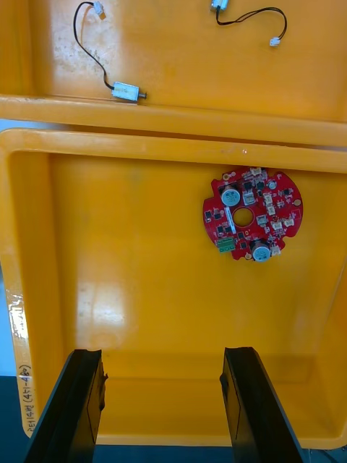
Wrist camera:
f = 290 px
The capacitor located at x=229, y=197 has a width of 1.6 cm.
